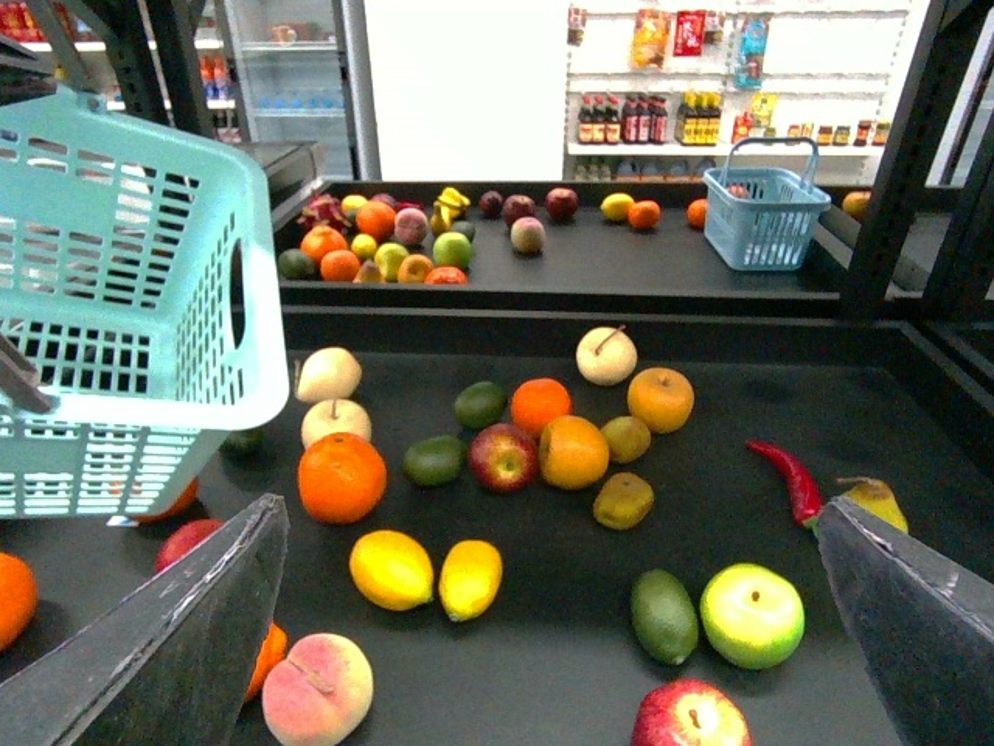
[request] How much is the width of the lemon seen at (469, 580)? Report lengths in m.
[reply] About 0.059 metres
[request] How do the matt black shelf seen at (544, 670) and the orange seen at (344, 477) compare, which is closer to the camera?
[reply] The matt black shelf
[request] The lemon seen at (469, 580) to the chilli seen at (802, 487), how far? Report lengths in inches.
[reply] About 16.2 inches
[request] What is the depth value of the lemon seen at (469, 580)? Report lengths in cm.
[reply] About 57.7 centimetres
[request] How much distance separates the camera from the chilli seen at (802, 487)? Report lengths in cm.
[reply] About 71.9 centimetres
